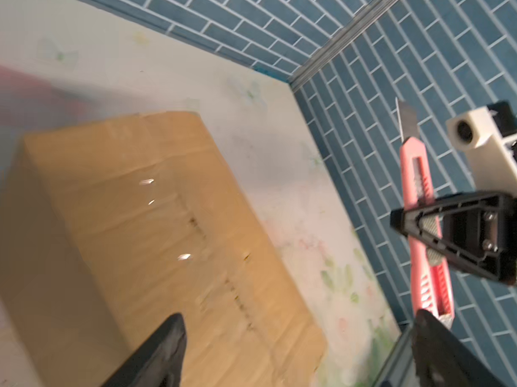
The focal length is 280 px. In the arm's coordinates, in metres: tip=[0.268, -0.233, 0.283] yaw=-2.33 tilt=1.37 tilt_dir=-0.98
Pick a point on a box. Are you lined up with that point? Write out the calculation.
Box: at (126, 236)
Going straight down, the gripper lands: below the image
Offset right in the image ≈ -0.034 m
Offset up in the image ≈ 0.061 m
Image right, in the arm's axes = (cos(yaw), sin(yaw)) = (cos(-2.33), sin(-2.33)) = (-0.688, -0.725)
Image up, in the arm's axes = (-sin(yaw), cos(yaw)) = (0.725, -0.688)
Move = offset right × image right + offset up × image up = -0.034 × (-0.688, -0.725) + 0.061 × (0.725, -0.688) = (0.068, -0.017) m
New position = tip + move = (0.268, -0.233) + (0.068, -0.017) = (0.336, -0.250) m
Distance to move = √(0.068² + (-0.017)²) = 0.070 m
Lined up (within 0.02 m)? 0.070 ≥ 0.02, so no
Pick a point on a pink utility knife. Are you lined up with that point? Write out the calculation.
Pink utility knife: at (430, 286)
Going straight down, the gripper lands: below the image
Offset right in the image ≈ 0.154 m
Offset up in the image ≈ 0.061 m
Image right, in the arm's axes = (cos(yaw), sin(yaw)) = (cos(-2.33), sin(-2.33)) = (-0.688, -0.725)
Image up, in the arm's axes = (-sin(yaw), cos(yaw)) = (0.725, -0.688)
Move = offset right × image right + offset up × image up = 0.154 × (-0.688, -0.725) + 0.061 × (0.725, -0.688) = (-0.062, -0.154) m
New position = tip + move = (0.268, -0.233) + (-0.062, -0.154) = (0.206, -0.387) m
Distance to move = √((-0.062)² + (-0.154)²) = 0.166 m
Lined up (within 0.02 m)? 0.166 ≥ 0.02, so no
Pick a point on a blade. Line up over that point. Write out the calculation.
Blade: at (414, 131)
Going straight down, the gripper lands: below the image
Offset right in the image ≈ 0.104 m
Offset up in the image ≈ 0.154 m
Image right, in the arm's axes = (cos(yaw), sin(yaw)) = (cos(-2.33), sin(-2.33)) = (-0.688, -0.725)
Image up, in the arm's axes = (-sin(yaw), cos(yaw)) = (0.725, -0.688)
Move = offset right × image right + offset up × image up = 0.104 × (-0.688, -0.725) + 0.154 × (0.725, -0.688) = (0.040, -0.181) m
New position = tip + move = (0.268, -0.233) + (0.040, -0.181) = (0.308, -0.414) m
Distance to move = √(0.040² + (-0.181)²) = 0.185 m
Lined up before moving (within 0.02 m)? 0.185 ≥ 0.02, so no
